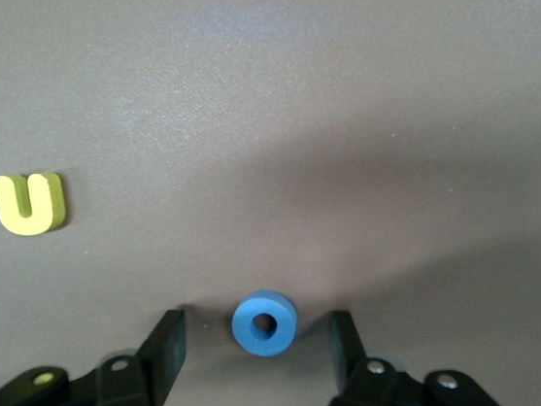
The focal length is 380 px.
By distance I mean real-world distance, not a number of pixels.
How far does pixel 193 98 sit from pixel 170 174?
31mm

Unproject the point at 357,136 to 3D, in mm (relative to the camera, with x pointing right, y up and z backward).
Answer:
(33, 25, -139)

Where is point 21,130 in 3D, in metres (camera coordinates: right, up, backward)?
(-0.101, 0.029, -0.154)

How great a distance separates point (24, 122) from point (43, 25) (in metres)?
0.04

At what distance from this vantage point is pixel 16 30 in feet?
0.48

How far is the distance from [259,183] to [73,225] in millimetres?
81

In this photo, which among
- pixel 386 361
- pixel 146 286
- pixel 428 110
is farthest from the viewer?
pixel 146 286

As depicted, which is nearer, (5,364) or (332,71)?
(332,71)

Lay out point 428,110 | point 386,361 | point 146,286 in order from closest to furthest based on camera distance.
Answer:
point 386,361
point 428,110
point 146,286

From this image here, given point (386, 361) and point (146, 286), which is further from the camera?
point (146, 286)

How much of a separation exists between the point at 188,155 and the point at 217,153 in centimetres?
1.1

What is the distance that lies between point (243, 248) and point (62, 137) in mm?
85

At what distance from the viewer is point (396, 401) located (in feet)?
0.34

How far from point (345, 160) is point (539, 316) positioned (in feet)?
0.32

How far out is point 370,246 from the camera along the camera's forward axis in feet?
0.48

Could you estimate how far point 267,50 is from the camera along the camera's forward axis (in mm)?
137

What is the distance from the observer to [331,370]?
157 mm

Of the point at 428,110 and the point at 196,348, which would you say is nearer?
the point at 428,110

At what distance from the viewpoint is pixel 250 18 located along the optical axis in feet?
0.45

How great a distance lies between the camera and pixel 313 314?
6.04 inches

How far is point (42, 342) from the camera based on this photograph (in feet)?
0.56

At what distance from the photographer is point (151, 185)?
5.98 inches

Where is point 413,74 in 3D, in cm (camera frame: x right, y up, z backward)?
(5.2, 4.7, -13.3)
